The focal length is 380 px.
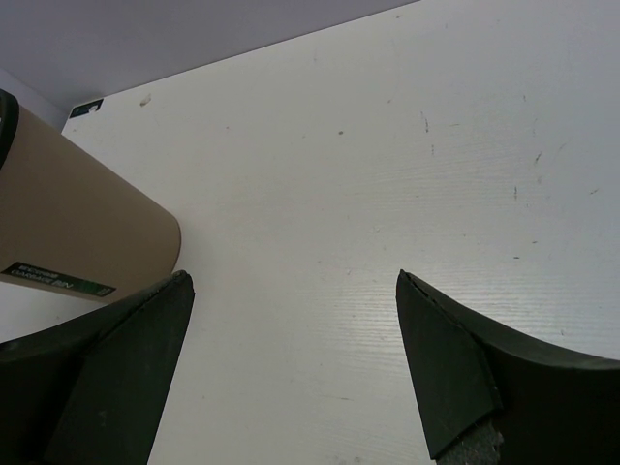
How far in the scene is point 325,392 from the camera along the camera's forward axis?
374mm

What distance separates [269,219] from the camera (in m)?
0.49

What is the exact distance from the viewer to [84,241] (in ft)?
1.38

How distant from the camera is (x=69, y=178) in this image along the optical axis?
1.274 ft

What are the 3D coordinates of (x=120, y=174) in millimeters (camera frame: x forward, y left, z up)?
(687, 346, 116)

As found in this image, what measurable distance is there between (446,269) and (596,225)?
133 mm

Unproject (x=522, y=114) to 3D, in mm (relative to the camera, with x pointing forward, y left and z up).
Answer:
(404, -228, 133)

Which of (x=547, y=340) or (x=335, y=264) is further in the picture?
(x=335, y=264)

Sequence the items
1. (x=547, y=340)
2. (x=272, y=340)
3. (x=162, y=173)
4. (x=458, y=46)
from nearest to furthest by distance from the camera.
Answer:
(x=547, y=340) → (x=272, y=340) → (x=458, y=46) → (x=162, y=173)

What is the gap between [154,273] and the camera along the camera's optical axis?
1.686ft

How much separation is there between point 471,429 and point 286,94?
56.8 centimetres

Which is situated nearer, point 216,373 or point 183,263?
point 216,373

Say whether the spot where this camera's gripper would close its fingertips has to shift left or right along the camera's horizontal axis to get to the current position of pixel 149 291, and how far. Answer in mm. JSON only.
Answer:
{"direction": "left", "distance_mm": 44}

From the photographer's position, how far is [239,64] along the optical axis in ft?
2.19

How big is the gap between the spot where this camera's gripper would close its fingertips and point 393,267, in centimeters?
26.5

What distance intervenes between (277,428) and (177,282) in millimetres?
304

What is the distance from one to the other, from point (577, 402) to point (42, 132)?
45.4cm

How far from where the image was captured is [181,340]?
0.14 m

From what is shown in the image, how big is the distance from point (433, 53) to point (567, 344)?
1.242ft

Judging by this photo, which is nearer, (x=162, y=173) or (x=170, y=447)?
(x=170, y=447)

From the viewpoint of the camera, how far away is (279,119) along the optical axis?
564 mm

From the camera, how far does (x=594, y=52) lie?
398 mm

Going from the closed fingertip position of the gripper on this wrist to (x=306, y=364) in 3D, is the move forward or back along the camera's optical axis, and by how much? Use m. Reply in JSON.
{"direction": "forward", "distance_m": 0.245}

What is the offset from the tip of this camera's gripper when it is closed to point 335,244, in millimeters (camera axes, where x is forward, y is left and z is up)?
(288, -35, 9)

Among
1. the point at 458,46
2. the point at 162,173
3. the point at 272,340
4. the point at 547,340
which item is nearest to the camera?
the point at 547,340

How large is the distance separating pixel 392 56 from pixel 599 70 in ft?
0.78

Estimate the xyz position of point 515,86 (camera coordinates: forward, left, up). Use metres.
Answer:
(0.420, -0.230, 0.170)
